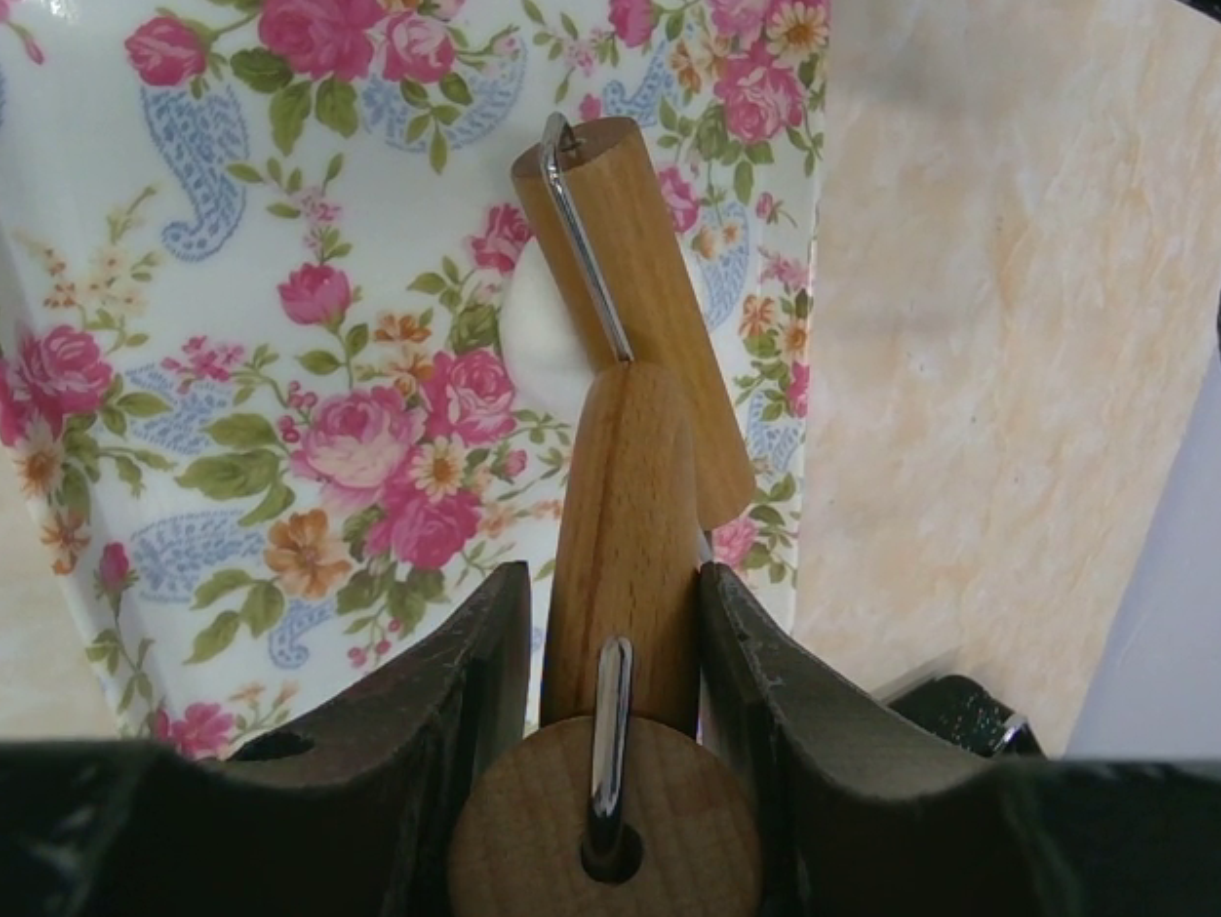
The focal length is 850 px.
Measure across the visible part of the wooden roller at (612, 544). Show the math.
True size ≈ 2.3 cm
Endpoints: (561, 541), (697, 551)
Size in pixels = √((697 - 561)² + (551 - 541)²) = 136 px
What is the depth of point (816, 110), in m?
0.260
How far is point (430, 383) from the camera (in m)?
0.216
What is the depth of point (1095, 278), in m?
0.399
